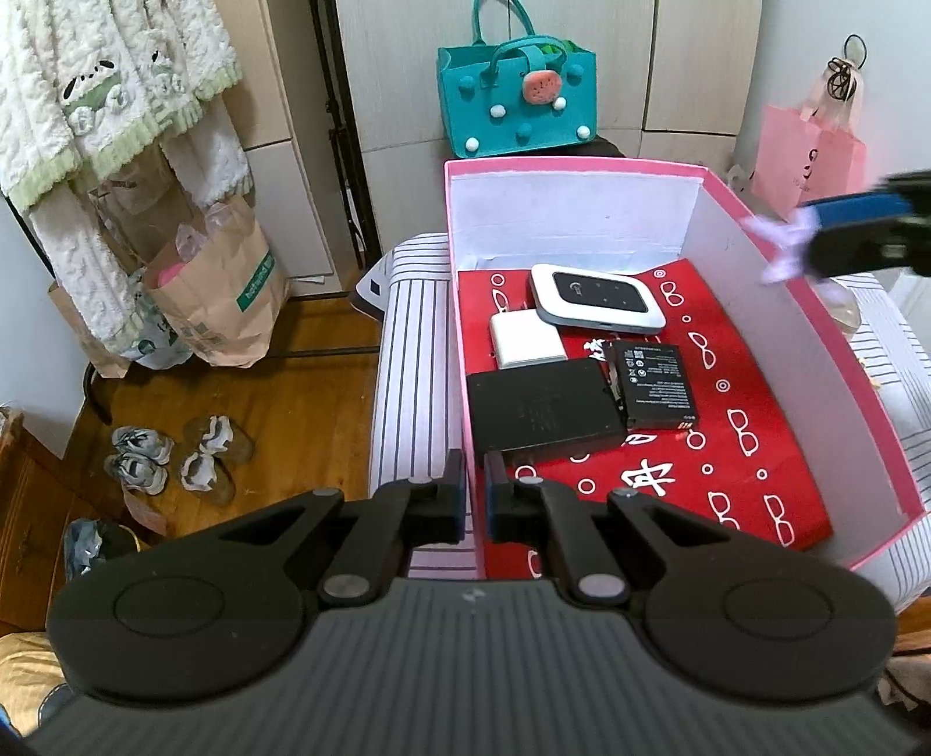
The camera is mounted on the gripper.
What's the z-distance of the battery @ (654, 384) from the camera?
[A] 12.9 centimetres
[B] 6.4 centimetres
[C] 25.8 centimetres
C
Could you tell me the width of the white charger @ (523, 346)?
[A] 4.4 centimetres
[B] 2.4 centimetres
A
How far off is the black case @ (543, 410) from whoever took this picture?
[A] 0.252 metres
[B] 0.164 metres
A
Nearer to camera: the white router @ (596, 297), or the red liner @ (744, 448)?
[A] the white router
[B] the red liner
B
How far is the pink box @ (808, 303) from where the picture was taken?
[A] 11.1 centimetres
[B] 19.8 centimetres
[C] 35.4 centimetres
B
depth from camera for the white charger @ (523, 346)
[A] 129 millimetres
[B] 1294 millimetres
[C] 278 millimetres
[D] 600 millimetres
C
